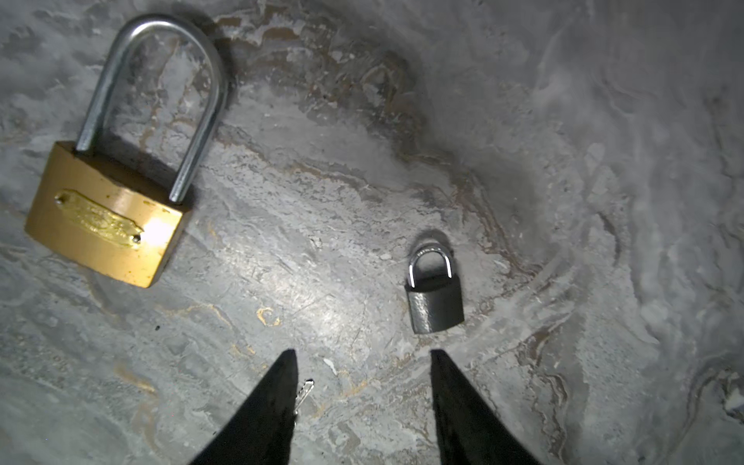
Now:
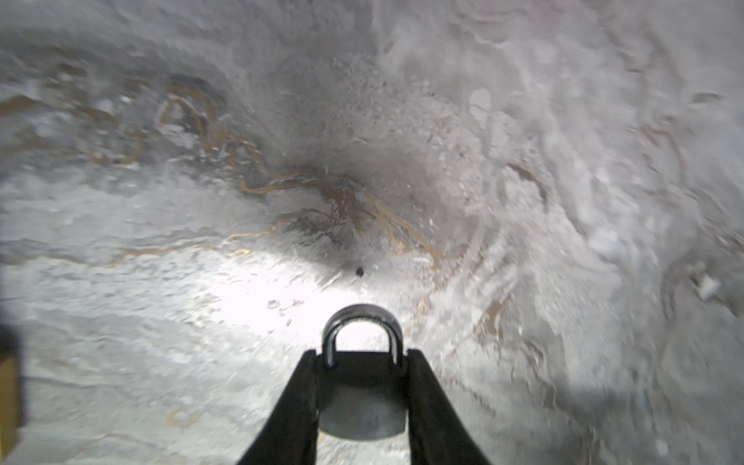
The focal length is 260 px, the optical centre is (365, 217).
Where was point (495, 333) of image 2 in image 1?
[534, 357]
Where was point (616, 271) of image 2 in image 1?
[656, 346]
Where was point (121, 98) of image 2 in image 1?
[349, 54]
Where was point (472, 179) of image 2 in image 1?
[566, 213]
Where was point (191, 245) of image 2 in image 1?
[342, 179]
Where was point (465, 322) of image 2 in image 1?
[514, 336]
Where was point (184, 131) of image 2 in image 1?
[377, 93]
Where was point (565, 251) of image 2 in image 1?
[619, 309]
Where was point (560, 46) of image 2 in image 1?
[673, 132]
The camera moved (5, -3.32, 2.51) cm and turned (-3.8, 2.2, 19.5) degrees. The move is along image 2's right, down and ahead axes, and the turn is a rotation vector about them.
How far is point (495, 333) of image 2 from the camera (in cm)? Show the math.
Same point in image 1: (534, 357)
Lens distortion: small, but non-square pixels can throw off triangulation
Depth by eye ≈ 16.7 cm
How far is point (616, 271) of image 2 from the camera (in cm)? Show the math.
Same point in image 1: (656, 346)
Lens distortion: small, but non-square pixels can throw off triangulation
Depth by eye ≈ 17.6 cm
